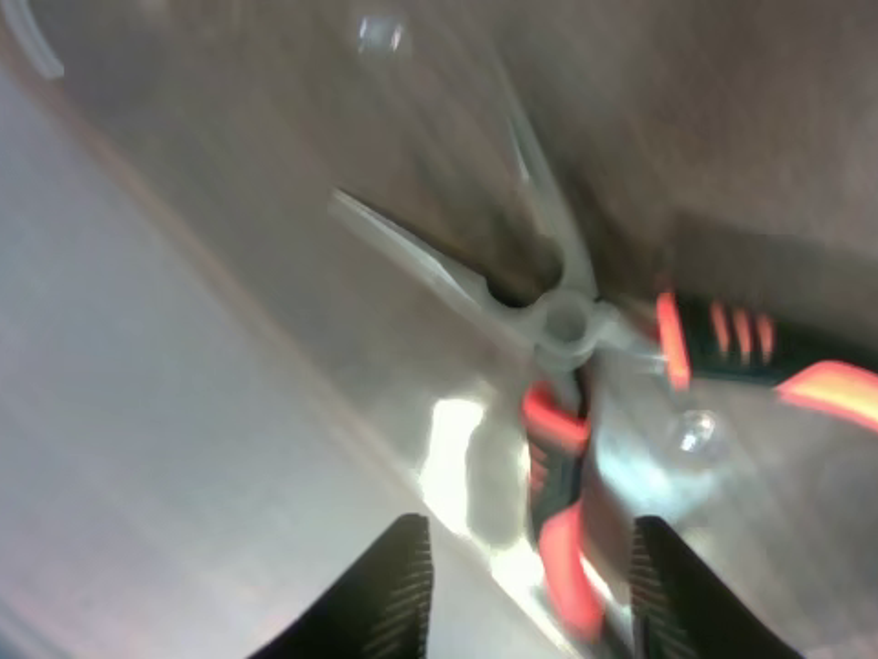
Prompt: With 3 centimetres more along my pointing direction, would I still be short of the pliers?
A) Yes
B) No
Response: A

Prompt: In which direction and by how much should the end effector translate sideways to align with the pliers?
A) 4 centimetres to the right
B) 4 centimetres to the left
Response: A

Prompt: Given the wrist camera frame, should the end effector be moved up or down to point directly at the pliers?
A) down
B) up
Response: B

